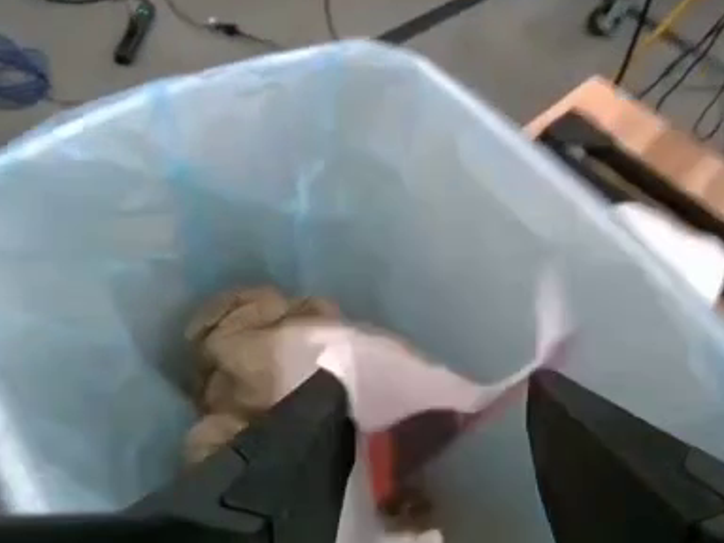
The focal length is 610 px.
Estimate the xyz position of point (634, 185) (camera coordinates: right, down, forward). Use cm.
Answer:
(28.4, -8.9, 62.6)

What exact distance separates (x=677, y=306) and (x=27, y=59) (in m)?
2.058

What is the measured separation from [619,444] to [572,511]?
0.054ft

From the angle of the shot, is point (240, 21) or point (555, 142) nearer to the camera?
point (555, 142)

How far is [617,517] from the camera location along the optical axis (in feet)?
0.234

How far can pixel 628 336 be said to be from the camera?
7.89 inches

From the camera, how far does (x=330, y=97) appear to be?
233 millimetres

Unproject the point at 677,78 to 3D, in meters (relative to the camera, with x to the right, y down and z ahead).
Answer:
(1.089, -0.666, 2.068)

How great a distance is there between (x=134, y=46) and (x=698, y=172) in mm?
1731

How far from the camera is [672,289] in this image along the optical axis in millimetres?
188

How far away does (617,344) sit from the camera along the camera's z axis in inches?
8.01

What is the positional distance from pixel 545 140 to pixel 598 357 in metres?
0.473

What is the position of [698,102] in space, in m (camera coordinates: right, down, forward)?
(1.133, -0.568, 2.014)

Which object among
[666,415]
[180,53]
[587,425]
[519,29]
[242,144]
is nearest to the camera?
[587,425]

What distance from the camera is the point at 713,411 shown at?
7.35 inches

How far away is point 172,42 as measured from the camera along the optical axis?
6.405 ft

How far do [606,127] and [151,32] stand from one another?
1.693 metres

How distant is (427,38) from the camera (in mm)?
2112

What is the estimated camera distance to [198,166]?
0.223m

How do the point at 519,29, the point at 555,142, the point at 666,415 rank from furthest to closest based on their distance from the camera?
1. the point at 519,29
2. the point at 555,142
3. the point at 666,415

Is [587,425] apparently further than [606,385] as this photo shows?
No

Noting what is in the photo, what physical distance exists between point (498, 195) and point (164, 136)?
117mm

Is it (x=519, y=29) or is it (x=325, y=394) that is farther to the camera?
(x=519, y=29)
